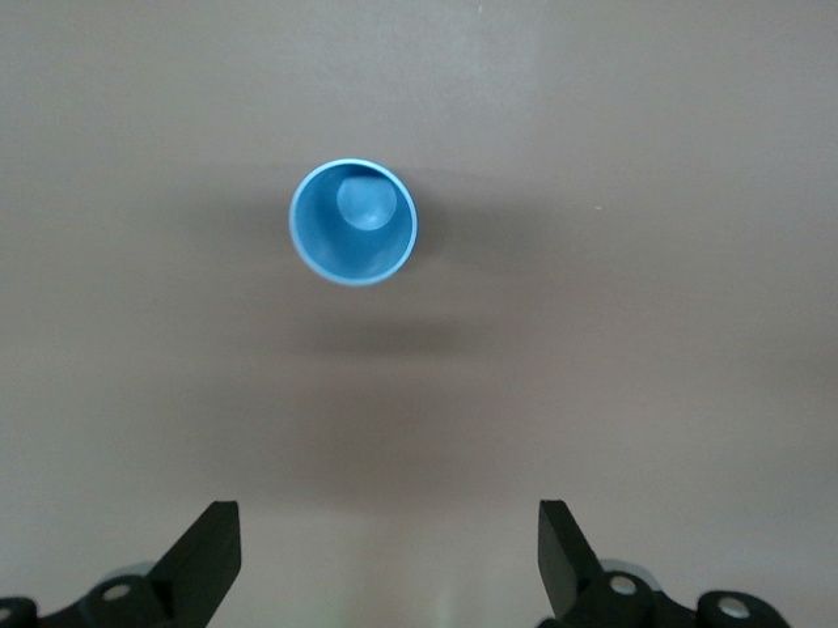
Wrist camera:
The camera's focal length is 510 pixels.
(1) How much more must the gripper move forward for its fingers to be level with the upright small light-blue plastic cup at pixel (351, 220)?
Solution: 10.1 in
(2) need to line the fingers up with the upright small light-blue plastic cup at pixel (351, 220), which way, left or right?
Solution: Left
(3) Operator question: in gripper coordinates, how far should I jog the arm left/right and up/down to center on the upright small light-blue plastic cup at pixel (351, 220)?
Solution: Left 1.9 in, up 4.7 in
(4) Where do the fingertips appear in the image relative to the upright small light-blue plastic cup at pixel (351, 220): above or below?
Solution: Below
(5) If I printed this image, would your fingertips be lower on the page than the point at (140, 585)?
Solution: No
